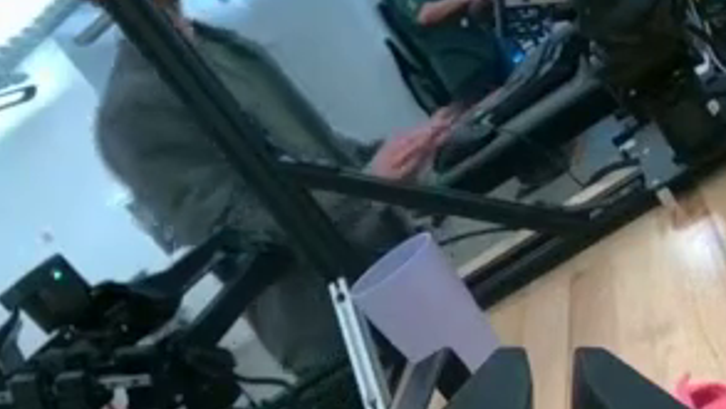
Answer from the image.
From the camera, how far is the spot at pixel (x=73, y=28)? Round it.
494 cm.
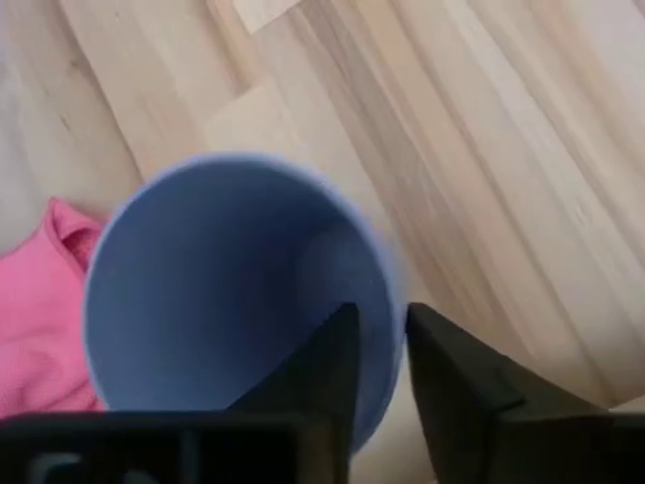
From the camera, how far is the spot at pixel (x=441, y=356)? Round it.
8 cm.
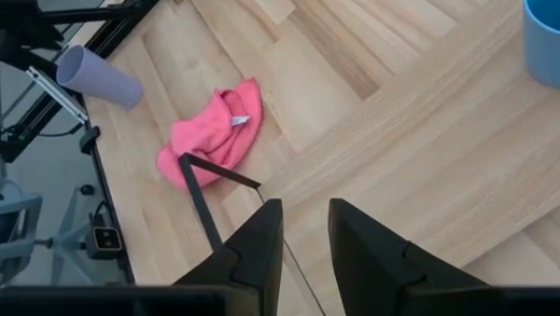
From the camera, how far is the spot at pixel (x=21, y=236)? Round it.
155 cm.
